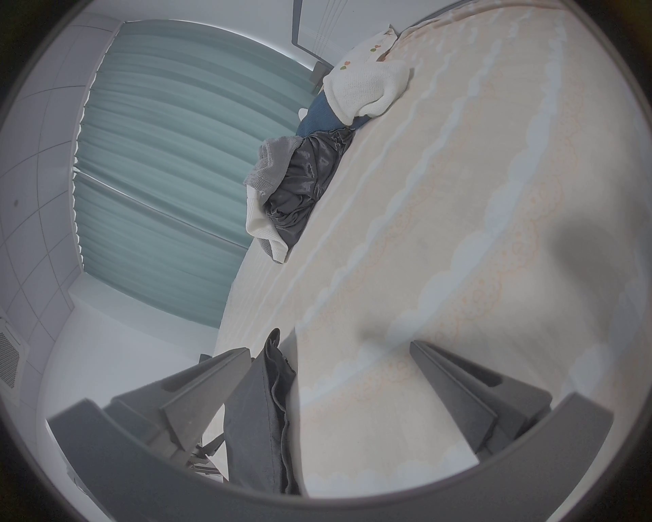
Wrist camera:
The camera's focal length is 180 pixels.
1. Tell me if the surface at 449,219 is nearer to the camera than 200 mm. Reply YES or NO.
YES
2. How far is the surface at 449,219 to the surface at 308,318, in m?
0.159 m
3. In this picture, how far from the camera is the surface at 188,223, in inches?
56.6 in
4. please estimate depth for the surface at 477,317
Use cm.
6.1 cm
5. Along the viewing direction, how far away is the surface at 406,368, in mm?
80 mm
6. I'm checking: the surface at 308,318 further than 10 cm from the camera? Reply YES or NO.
YES
